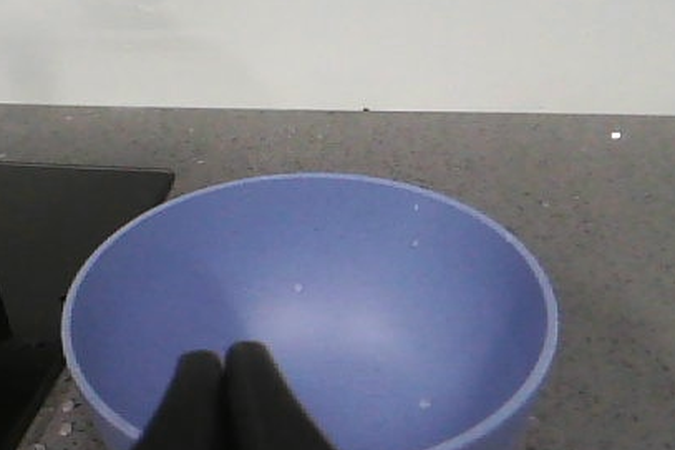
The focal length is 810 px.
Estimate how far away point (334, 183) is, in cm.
31.3
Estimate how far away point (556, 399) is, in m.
0.301
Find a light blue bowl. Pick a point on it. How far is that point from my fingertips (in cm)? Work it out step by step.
Where the fingertips would meet: pixel (231, 407), depth ≈ 11.7 cm
Light blue bowl: pixel (403, 313), depth ≈ 30.8 cm
Forward = object depth − fingertip depth = 30.8 − 11.7 = 19.1 cm
Right of the fingertips ≈ 6.6 cm
Down from the fingertips ≈ 1.6 cm
Distance = √(forward² + right² + down²) = √(19.1² + 6.6² + 1.6²) = 20.3 cm
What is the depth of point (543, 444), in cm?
28.2
